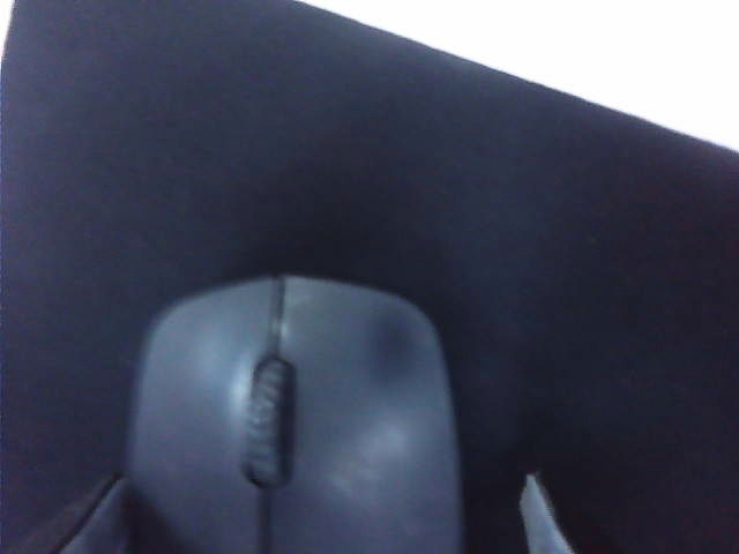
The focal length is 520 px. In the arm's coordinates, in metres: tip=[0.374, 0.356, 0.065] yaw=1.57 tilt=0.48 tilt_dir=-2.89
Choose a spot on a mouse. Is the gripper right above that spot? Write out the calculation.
Mouse: at (295, 416)
Spot straight below the gripper: (327, 479)
Gap right in the image ≈ -0.005 m
Gap up in the image ≈ 0.014 m
Image right, in the arm's axes = (cos(yaw), sin(yaw)) = (cos(1.57), sin(1.57)) = (0.001, 1.000)
Image up, in the arm's axes = (-sin(yaw), cos(yaw)) = (-1.000, 0.001)
Move = gap right × image right + gap up × image up = -0.005 × (0.001, 1.000) + 0.014 × (-1.000, 0.001) = (-0.014, -0.005) m
Goal = tip + move = (0.374, 0.356) + (-0.014, -0.005) = (0.360, 0.351) m
Length of the move = √((-0.014)² + (-0.005)²) = 0.015 m
Lined up (within 0.02 m)? 0.015 < 0.02, so yes
